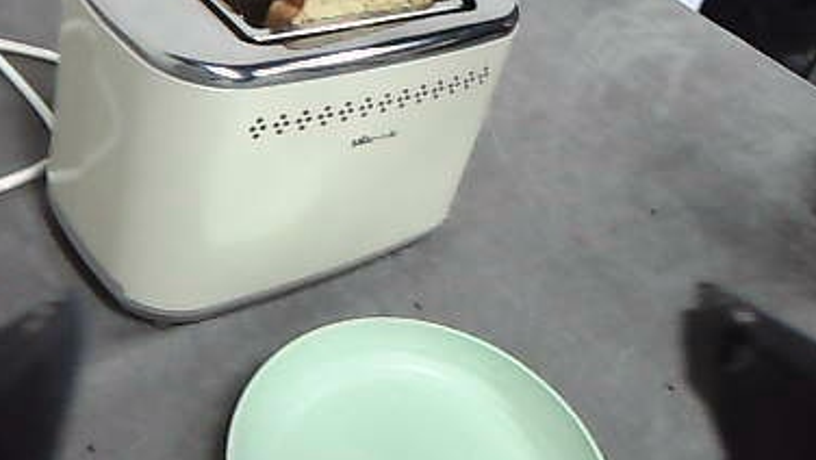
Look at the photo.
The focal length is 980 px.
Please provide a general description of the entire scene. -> A cream-coloured appliance with a shiny metallic top stands on a grey surface, with bread partly visible in its slot and a pale cable to its left. A round, mint-coloured dish lies in front of it, cut off by the lower edge of the image. Dark, blurred shapes, probably the gripper's fingers, appear at the lower left and right.
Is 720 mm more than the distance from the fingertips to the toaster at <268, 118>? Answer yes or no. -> Yes.
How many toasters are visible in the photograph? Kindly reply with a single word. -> One
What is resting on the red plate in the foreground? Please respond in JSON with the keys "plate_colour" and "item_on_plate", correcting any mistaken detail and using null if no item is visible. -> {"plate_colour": "light green", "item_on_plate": null}
